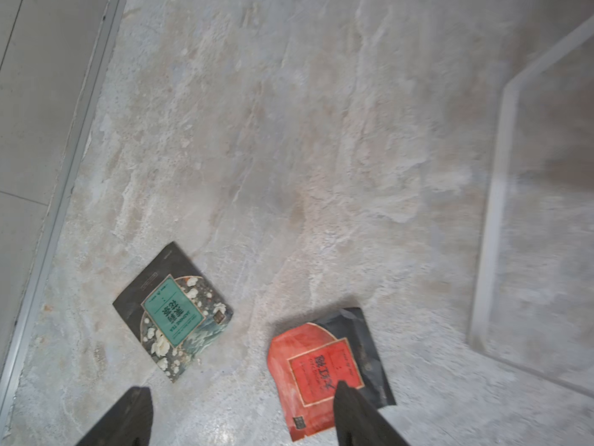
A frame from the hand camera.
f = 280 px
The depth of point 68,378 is 22 centimeters.
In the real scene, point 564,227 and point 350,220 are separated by 16 centimeters, point to point.
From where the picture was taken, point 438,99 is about 27 centimeters away.
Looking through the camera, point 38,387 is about 22 centimeters away.
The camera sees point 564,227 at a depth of 26 centimeters.
